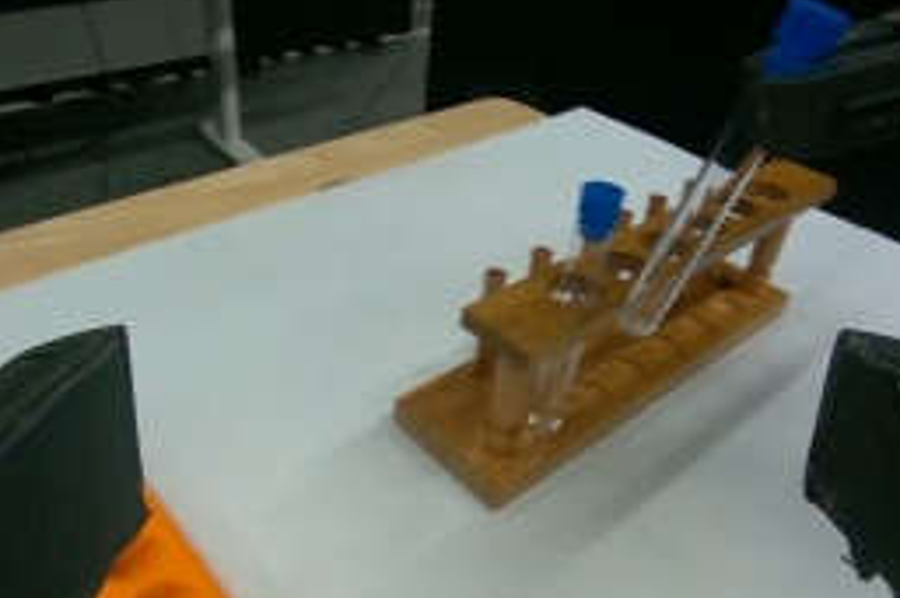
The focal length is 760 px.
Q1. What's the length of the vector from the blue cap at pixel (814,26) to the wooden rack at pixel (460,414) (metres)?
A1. About 0.203m, straight-line.

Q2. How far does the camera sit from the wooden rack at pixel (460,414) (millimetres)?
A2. Approximately 342mm.

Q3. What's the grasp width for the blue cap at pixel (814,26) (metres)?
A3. My estimate is 0.014m.

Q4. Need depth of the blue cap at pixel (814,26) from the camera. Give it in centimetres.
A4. The depth is 19.4cm.

